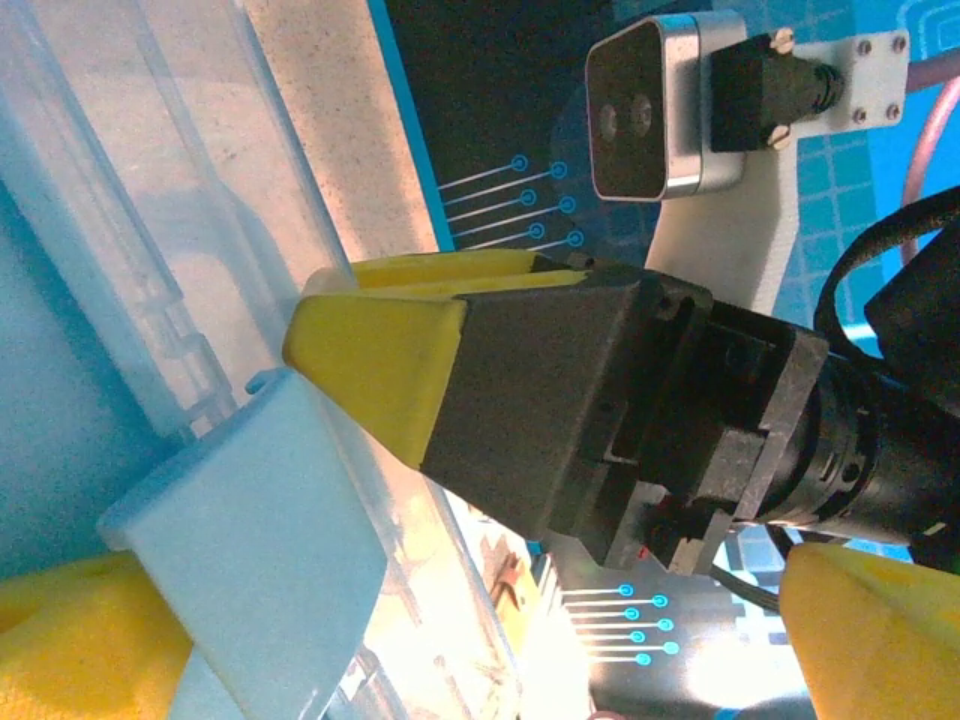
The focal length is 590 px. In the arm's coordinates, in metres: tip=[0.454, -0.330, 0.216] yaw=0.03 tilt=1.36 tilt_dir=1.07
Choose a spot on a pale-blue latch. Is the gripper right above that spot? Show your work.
Pale-blue latch: pixel (255, 540)
Going straight down, the gripper lands at: (282, 588)
Error right in the image ≈ -0.010 m
Error up in the image ≈ 0.006 m
Image right, in the arm's axes = (cos(yaw), sin(yaw)) = (cos(0.03), sin(0.03)) = (1.000, 0.030)
Image up, in the arm's axes = (-sin(yaw), cos(yaw)) = (-0.030, 1.000)
Move = error right × image right + error up × image up = -0.010 × (1.000, 0.030) + 0.006 × (-0.030, 1.000) = (-0.010, 0.006) m
Target = tip + move = (0.454, -0.330) + (-0.010, 0.006) = (0.444, -0.324) m
Distance to move = √((-0.010)² + 0.006²) = 0.012 m
Lined up (within 0.02 m)? 0.012 < 0.02, so yes
